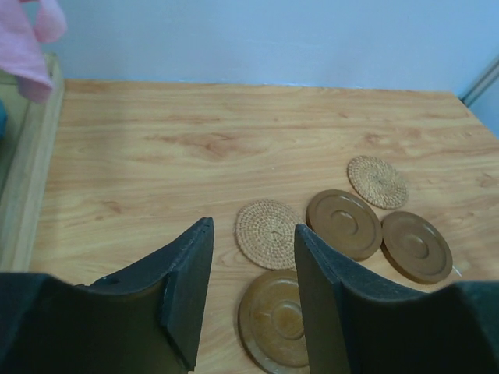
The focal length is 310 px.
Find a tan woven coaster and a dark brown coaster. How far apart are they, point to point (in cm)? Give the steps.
Tan woven coaster: pixel (376, 181), depth ≈ 49.2 cm
Dark brown coaster: pixel (340, 217), depth ≈ 42.2 cm
Gap across the image ≈ 9.5 cm
Depth gap = 49.2 - 42.2 = 7.0 cm
Straight-line distance = √(gap across the image² + depth gap²) = √(9.5² + 7.0²) = 11.8 cm
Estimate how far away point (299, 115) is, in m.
0.551
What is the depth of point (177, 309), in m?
0.083
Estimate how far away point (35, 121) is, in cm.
33.7
